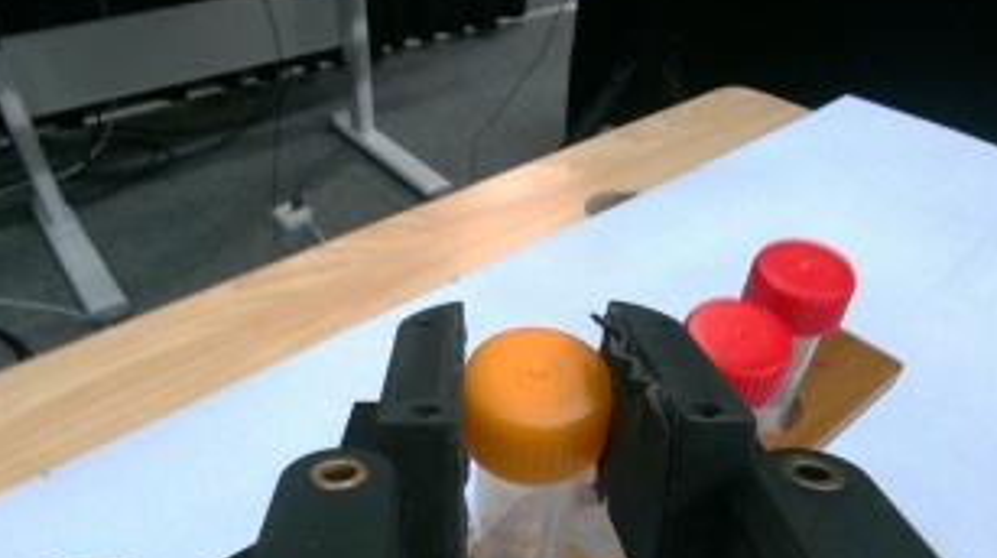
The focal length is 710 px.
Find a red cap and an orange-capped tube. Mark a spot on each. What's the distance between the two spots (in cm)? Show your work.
Red cap: pixel (800, 283), depth ≈ 14.5 cm
Orange-capped tube: pixel (537, 381), depth ≈ 8.9 cm
Gap across the image ≈ 6.2 cm
Depth gap = 14.5 − 8.9 = 5.6 cm
Straight-line distance = √(gap across the image² + depth gap²) = √(6.2² + 5.6²) = 8.4 cm
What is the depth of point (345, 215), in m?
1.57
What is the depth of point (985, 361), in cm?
32.4
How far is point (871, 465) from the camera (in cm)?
27.7
